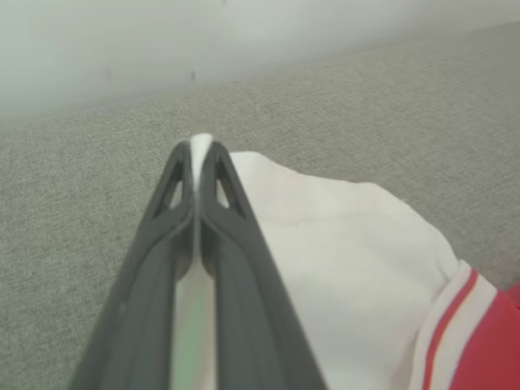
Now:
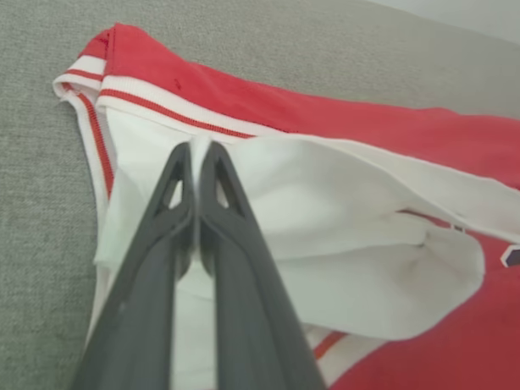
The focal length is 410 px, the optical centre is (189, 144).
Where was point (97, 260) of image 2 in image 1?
out of view
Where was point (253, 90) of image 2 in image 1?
out of view
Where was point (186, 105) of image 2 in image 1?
out of view
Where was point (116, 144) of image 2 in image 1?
out of view
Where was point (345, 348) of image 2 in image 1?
out of view
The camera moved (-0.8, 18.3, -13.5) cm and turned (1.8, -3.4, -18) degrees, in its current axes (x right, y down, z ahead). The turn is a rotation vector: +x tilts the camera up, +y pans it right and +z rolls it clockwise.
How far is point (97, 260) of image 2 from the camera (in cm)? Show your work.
Same point in image 1: out of view, so can't triangulate
Depth by eye: about 13.9 cm
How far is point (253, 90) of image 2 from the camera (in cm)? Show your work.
Same point in image 1: out of view, so can't triangulate
Depth by eye: about 21.7 cm
